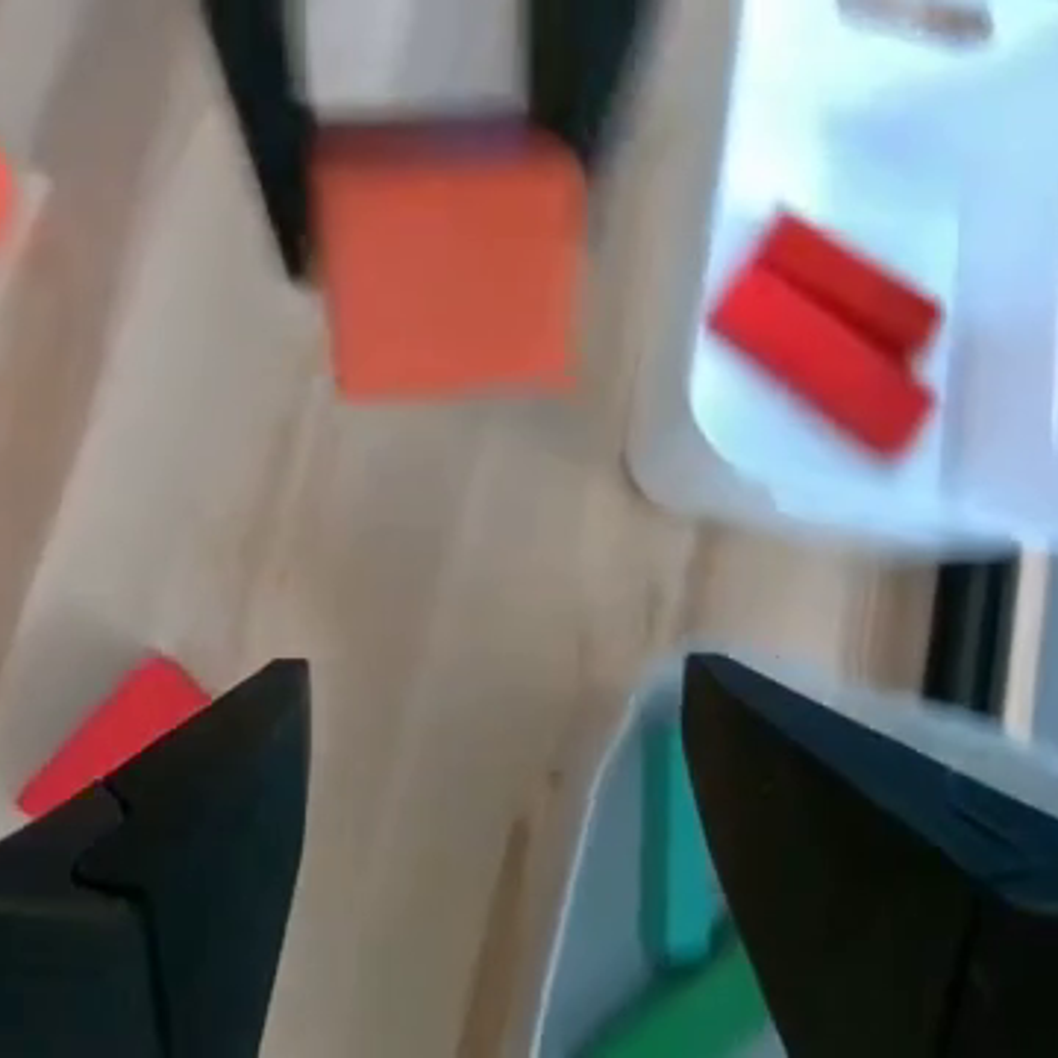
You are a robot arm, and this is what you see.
Would the orange-red block @ (448, 201) make it through a 2 centimetres-wide passage?
No

farther from camera: the red oblong block @ (827, 268) or the orange-red block @ (448, 201)?
The red oblong block, I'd say.

How far back from the lens is the crimson red block @ (154, 700)?
About 29.2 centimetres from the camera.

